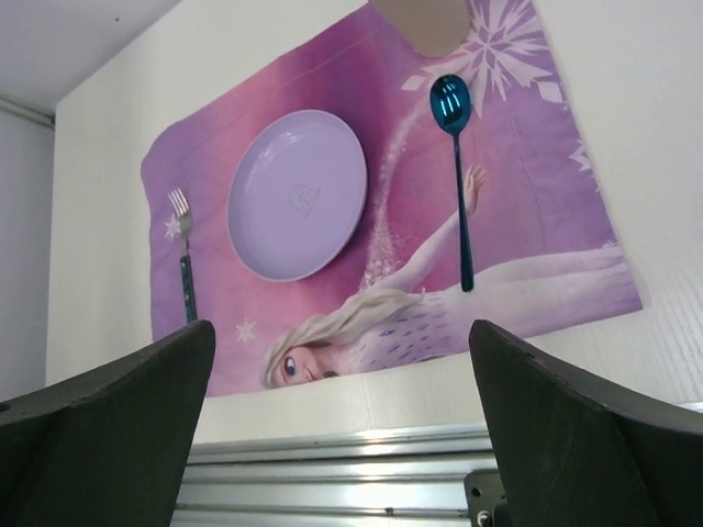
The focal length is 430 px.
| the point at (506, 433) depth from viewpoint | 116 mm |
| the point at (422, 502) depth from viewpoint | 384 mm |
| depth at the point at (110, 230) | 724 mm |
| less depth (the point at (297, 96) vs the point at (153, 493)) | The point at (153, 493) |
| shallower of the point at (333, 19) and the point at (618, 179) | The point at (618, 179) |
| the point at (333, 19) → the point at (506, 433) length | 545 mm |
